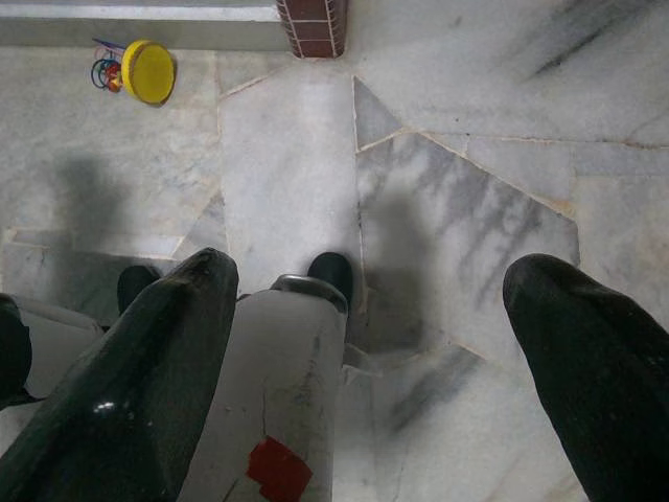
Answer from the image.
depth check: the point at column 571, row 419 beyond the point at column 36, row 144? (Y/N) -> N
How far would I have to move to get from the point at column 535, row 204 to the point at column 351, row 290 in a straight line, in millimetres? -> 296
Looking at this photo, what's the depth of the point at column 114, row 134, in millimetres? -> 661
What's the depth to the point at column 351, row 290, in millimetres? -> 627
